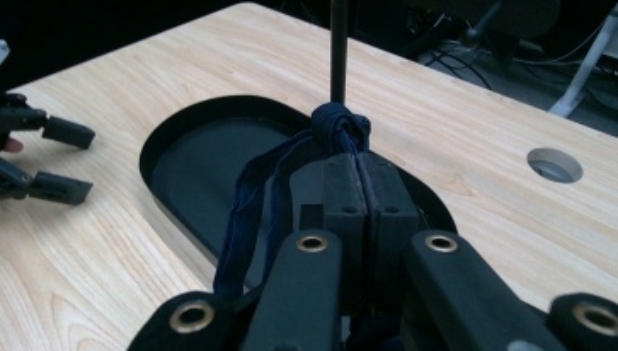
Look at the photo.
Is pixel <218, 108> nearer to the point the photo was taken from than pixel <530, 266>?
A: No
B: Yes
A
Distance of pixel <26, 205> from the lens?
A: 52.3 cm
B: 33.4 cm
B
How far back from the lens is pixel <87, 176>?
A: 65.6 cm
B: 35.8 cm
B
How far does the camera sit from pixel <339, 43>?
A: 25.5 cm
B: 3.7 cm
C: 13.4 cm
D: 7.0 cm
A
